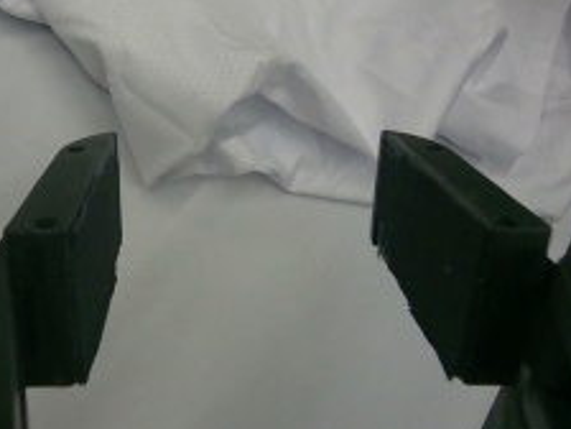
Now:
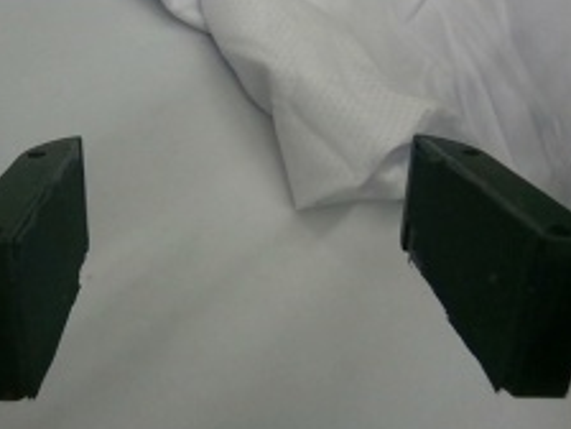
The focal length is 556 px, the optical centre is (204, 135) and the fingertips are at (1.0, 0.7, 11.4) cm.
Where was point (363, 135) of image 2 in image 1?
[196, 100]
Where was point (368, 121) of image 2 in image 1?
[201, 84]
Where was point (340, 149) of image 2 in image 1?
[175, 118]
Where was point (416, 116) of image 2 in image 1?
[250, 70]
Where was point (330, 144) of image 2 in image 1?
[165, 114]
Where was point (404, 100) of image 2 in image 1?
[237, 56]
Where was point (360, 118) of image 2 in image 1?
[192, 83]
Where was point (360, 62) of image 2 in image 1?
[194, 23]
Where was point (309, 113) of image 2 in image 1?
[141, 86]
